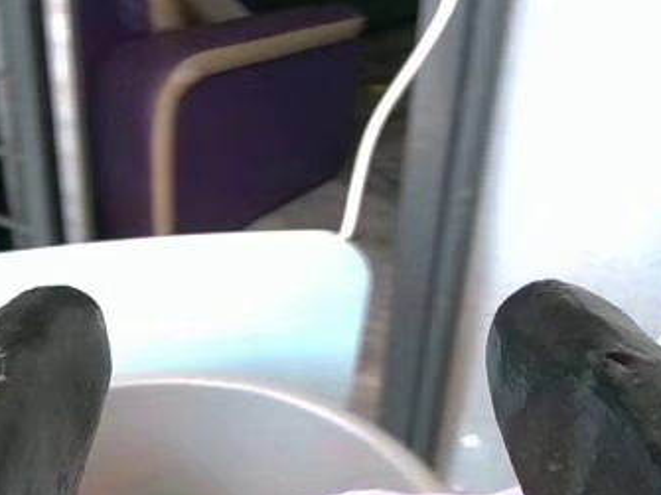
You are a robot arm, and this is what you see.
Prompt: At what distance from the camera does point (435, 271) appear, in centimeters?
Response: 93.3

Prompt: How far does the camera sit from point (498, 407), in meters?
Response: 0.104

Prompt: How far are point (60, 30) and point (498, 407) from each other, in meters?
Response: 1.313

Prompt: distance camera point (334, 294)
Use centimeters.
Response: 59.8

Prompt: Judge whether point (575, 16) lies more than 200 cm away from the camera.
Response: no

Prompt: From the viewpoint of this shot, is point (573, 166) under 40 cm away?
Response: no

